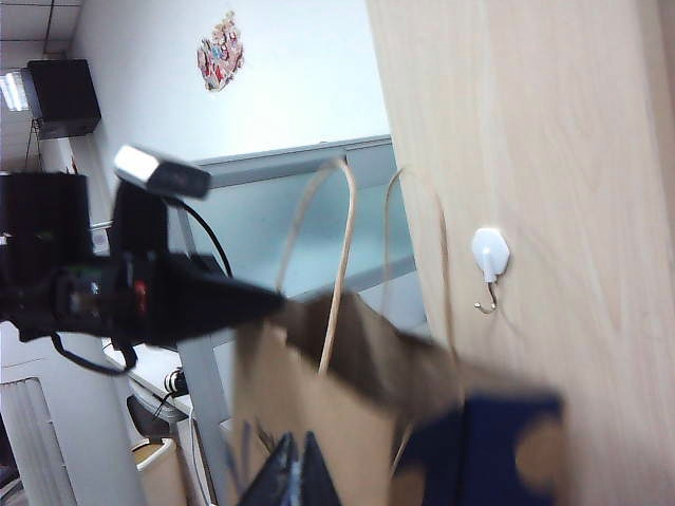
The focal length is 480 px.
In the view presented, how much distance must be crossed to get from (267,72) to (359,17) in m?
0.527

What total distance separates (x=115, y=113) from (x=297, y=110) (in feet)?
7.211

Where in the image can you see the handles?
(342, 263)

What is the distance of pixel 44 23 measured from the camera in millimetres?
3158

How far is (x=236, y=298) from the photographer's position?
0.313m

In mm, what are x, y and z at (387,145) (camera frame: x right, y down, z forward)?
(108, -234, 1039)

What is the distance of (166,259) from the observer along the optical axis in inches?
12.25

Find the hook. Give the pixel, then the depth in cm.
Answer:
[490,258], 29.9 cm

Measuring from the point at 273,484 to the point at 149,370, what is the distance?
1182 mm

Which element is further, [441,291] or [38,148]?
[38,148]

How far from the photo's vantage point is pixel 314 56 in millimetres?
1519

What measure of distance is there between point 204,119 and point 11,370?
180.5 centimetres

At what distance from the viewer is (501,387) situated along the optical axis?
326 mm

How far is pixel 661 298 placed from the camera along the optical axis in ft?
0.708

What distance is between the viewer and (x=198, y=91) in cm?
223.3

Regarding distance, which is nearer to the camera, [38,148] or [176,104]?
[176,104]

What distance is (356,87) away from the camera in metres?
1.401

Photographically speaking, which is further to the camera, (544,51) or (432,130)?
(432,130)

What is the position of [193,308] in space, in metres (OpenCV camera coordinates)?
(-0.094, 0.037, 0.315)
